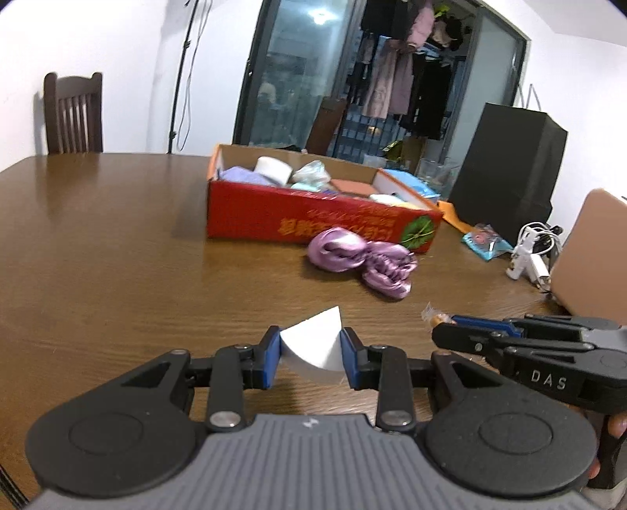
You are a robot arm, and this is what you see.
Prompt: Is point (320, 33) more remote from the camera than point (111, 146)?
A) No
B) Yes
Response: B) Yes

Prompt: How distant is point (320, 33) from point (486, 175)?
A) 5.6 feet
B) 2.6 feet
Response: A) 5.6 feet

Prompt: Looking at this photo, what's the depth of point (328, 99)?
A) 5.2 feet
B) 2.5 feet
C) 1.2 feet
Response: A) 5.2 feet

